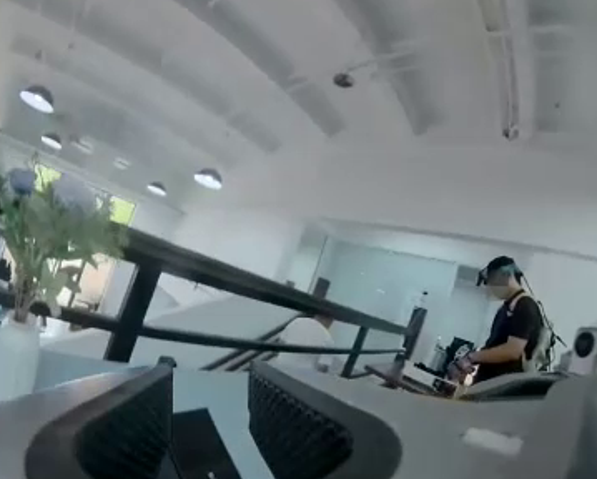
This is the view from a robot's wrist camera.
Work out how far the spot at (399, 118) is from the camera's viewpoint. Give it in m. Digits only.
3.22
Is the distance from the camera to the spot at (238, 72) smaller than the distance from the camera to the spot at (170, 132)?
Yes.
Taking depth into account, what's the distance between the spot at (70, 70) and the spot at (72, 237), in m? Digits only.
5.15
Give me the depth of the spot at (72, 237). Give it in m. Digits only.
0.22
